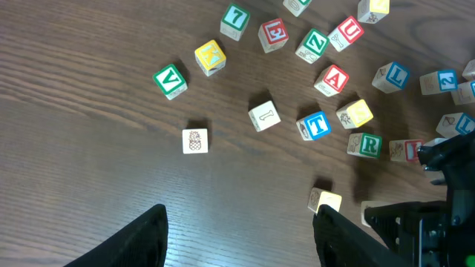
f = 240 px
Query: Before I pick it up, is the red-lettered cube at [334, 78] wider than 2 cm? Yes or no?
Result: Yes
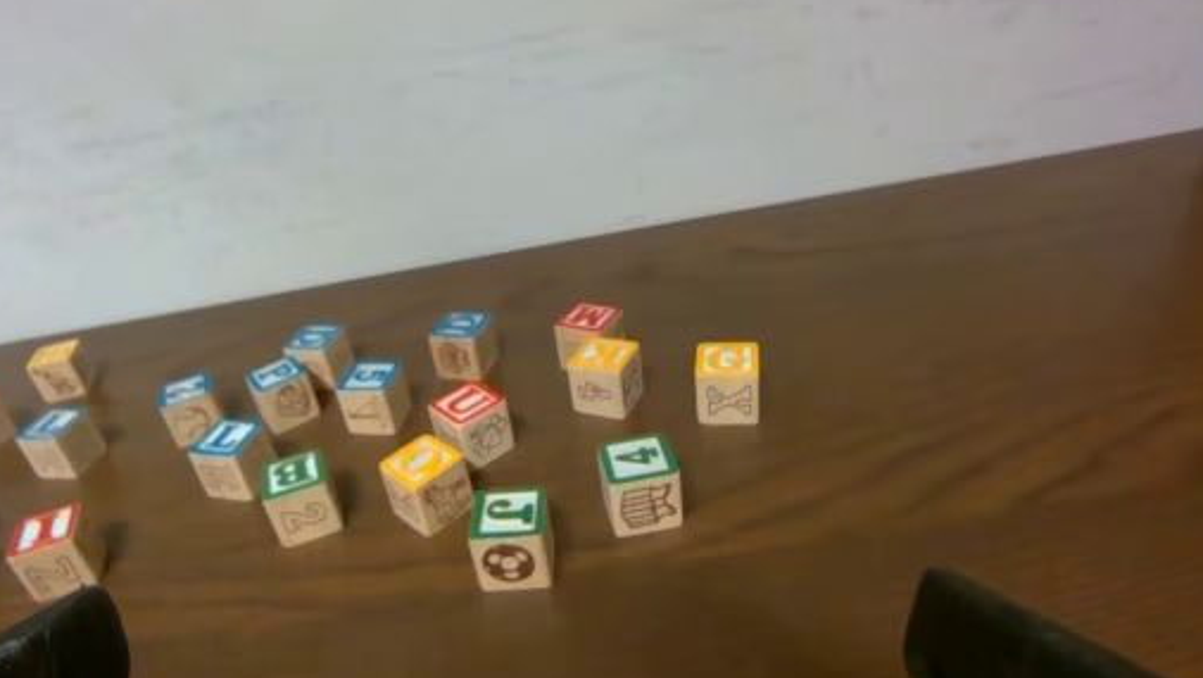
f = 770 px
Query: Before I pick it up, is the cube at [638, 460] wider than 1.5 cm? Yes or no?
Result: Yes
